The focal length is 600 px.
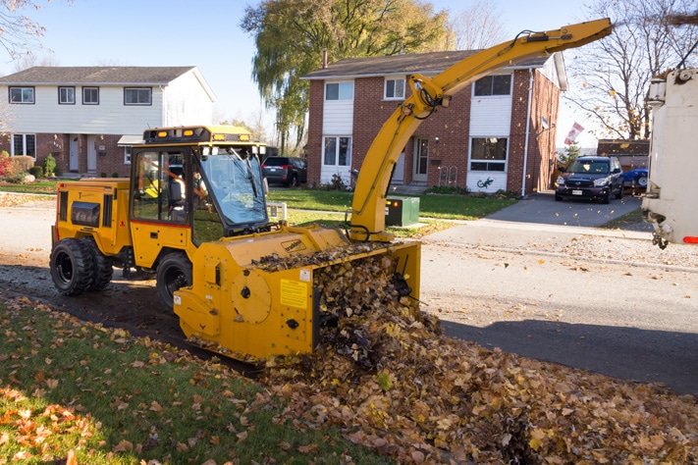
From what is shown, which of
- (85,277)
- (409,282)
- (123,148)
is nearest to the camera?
(409,282)

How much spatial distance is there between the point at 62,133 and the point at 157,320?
110 feet

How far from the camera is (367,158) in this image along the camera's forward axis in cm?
750

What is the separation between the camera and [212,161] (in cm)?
764

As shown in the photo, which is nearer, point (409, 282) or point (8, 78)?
point (409, 282)

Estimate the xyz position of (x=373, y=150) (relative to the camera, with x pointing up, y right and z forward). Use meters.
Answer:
(1.02, 0.31, 7.47)

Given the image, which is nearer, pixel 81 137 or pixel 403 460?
pixel 403 460

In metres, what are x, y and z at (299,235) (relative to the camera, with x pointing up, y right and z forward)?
(-0.04, -0.58, 7.14)

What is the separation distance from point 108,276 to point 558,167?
27230 mm

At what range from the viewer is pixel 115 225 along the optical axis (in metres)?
8.75

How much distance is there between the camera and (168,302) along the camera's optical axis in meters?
7.80

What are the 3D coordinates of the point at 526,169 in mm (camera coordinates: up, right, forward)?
(2742, 7694, 25984)

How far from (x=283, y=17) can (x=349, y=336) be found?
37.1 meters

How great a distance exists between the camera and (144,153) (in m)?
8.20

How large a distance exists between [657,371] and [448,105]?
3.91 meters

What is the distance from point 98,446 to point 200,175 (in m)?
4.10

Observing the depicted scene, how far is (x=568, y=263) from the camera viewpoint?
12.8m

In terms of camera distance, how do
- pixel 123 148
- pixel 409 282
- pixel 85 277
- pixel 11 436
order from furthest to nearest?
pixel 123 148, pixel 85 277, pixel 409 282, pixel 11 436

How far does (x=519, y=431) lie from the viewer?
15.3 ft

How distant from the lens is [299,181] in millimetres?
33469

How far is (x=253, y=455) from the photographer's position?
4.13 m

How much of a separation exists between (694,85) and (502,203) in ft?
60.1

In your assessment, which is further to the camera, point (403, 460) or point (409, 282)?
point (409, 282)
